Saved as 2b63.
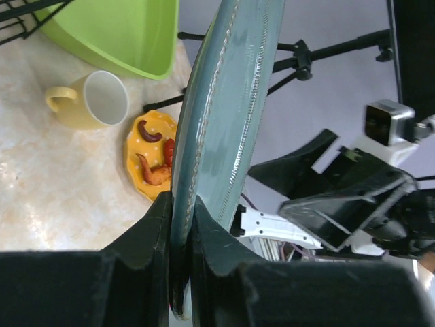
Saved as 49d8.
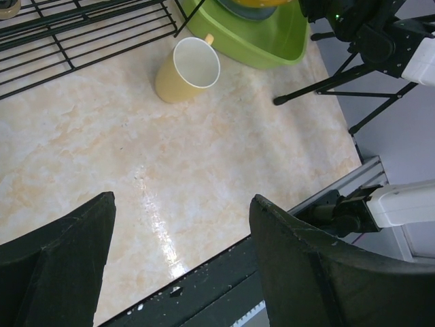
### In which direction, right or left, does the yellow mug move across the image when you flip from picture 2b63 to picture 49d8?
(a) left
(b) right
(b)

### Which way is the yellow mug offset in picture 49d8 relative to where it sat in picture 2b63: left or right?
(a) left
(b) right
(b)

